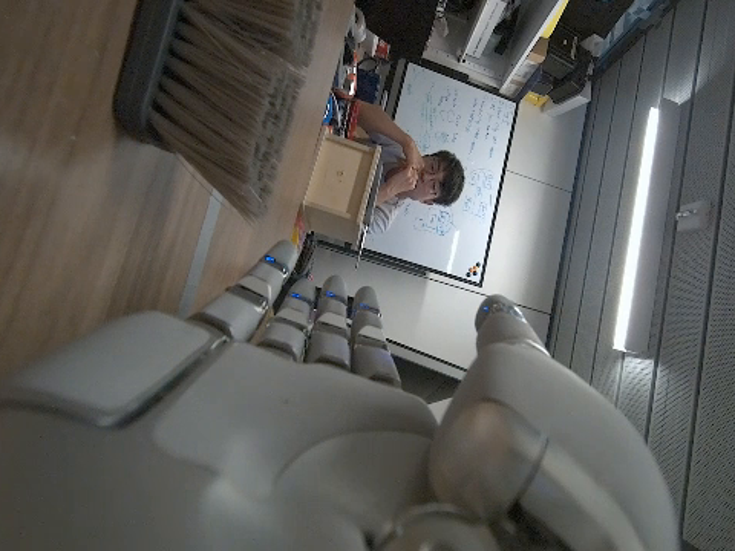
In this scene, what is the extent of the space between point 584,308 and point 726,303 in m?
0.768

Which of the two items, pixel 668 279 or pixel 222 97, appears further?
pixel 668 279

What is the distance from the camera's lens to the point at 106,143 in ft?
0.487

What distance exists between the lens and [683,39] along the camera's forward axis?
1703mm

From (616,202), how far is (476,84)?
1.089 m

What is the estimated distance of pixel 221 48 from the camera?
14.5 cm

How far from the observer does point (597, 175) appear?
6.991 feet

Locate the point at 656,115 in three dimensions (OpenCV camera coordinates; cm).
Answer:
(148.4, -75.8, 162.0)

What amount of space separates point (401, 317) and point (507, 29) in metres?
1.807

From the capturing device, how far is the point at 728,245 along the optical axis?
4.083 ft

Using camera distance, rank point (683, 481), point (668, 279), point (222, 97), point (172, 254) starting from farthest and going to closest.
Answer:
point (668, 279)
point (683, 481)
point (172, 254)
point (222, 97)

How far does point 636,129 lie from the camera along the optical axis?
6.188 ft

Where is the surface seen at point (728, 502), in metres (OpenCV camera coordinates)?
(1.266, 0.737, 1.055)

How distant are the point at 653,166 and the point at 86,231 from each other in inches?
85.65

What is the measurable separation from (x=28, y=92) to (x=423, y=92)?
2256 mm

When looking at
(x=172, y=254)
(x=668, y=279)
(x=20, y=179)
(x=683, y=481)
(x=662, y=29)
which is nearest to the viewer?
(x=20, y=179)

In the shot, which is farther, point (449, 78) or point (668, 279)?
point (449, 78)

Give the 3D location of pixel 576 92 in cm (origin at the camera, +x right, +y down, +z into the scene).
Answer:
(135.3, -108.8, 208.8)

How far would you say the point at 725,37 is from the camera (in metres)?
1.476

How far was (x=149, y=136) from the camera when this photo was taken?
0.506 feet

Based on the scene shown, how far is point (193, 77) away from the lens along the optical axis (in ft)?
0.484

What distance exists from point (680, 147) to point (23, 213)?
2.293 meters

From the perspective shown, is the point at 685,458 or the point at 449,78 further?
the point at 449,78
